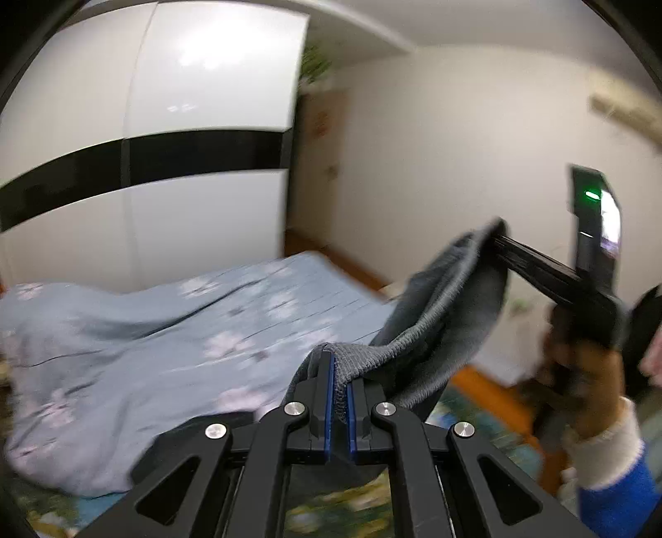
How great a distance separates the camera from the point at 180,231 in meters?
1.309

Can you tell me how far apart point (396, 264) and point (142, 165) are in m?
2.080

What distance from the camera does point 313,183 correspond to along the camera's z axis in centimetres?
280.7

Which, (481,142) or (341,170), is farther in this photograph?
(341,170)

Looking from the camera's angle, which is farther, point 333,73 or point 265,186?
point 333,73

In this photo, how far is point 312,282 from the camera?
49.93 inches

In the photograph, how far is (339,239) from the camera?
2.696m

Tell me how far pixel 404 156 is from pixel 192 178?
1614 mm

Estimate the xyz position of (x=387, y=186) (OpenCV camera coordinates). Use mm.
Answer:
(462, -871, 2067)

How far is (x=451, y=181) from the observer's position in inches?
63.48

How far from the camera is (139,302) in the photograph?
909mm

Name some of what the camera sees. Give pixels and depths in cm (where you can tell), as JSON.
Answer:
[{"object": "white wardrobe", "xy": [165, 145], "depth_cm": 104.4}, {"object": "grey knitted garment", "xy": [447, 297]}, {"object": "bed", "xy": [124, 351], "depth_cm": 72.0}]

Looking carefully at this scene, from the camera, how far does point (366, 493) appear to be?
1.613ft

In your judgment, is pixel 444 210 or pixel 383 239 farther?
pixel 383 239

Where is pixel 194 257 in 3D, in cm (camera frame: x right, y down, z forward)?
(-88.4, -18.8, 143.7)

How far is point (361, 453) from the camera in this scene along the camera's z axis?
6.1cm

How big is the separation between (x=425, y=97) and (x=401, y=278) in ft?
5.251

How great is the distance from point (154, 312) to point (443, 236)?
1.887 metres
